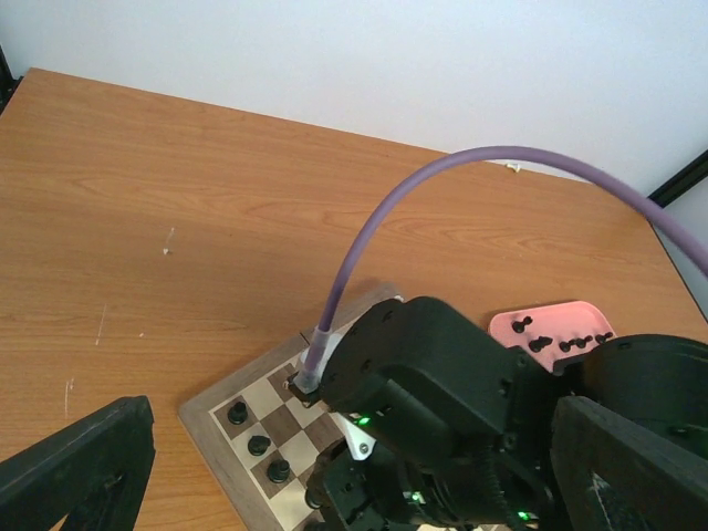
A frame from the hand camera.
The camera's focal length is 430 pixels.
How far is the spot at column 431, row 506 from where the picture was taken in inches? ~8.7 inches.
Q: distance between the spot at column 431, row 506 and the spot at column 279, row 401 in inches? ~9.1 inches.
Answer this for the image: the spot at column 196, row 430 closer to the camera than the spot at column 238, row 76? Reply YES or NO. YES.
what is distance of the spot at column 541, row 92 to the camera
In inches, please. ~27.2 inches.
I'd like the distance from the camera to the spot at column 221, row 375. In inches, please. ~17.4 inches.
